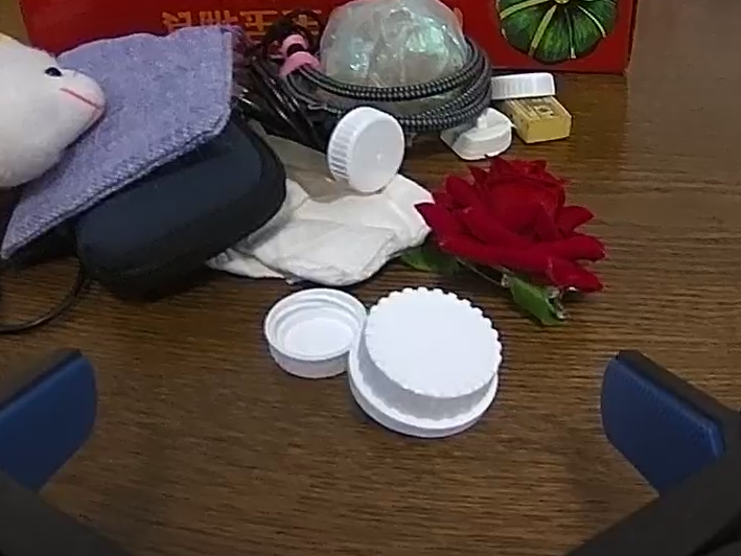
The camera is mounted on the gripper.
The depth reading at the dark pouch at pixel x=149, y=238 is 23.8 centimetres.
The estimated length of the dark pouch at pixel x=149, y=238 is 7.4 centimetres.
